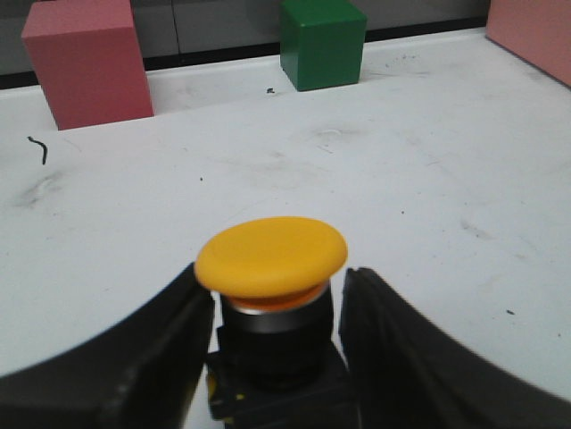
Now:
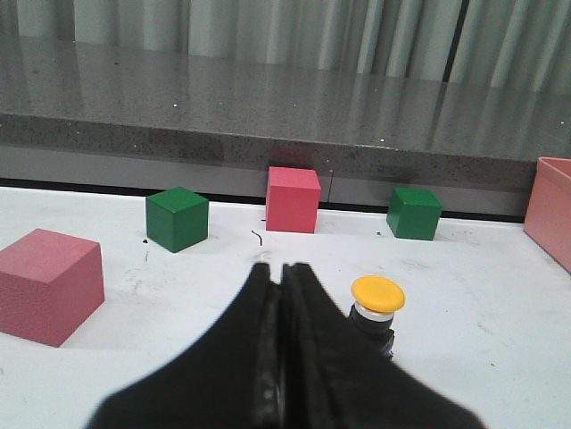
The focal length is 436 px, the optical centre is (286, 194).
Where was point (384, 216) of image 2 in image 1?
[277, 59]
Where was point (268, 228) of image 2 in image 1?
[59, 125]
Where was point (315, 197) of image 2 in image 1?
[131, 46]
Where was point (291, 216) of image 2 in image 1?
[96, 94]
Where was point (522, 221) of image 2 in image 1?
[482, 23]
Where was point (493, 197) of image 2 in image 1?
out of view
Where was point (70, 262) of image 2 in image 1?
out of view
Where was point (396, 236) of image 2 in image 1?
[299, 89]
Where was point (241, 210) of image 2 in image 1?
[14, 101]
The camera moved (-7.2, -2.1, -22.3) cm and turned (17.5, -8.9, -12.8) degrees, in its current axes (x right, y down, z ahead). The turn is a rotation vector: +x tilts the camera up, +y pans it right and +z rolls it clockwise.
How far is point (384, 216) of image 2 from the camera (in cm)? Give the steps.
In image 1: (277, 59)
Lens distortion: small
Corrected for the turn = (277, 59) rotated by (-17.5, 8.9, 12.8) degrees = (359, 203)
Parallax in x = 359 - 384 = -25 px
Pixels from centre = 359 - 286 = 73 px
Depth = (focal length × move right - pixels from centre × move ahead) / parallax = (436 × (-7.2) - 73 × (-22.3)) / (-25) = (-3139.2 - (-1627.9)) / (-25) = -1511.3 / (-25) = 60.5 cm
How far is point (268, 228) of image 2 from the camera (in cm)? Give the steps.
In image 1: (59, 125)
Lens distortion: small
Corrected for the turn = (59, 125) rotated by (-17.5, 8.9, 12.8) degrees = (147, 221)
Parallax in x = 147 - 268 = -121 px
Pixels from centre = 147 - 286 = -139 px
Depth = (focal length × move right - pixels from centre × move ahead) / parallax = (436 × (-7.2) - (-139) × (-22.3)) / (-121) = (-3139.2 - 3099.7) / (-121) = -6238.9 / (-121) = 51.6 cm
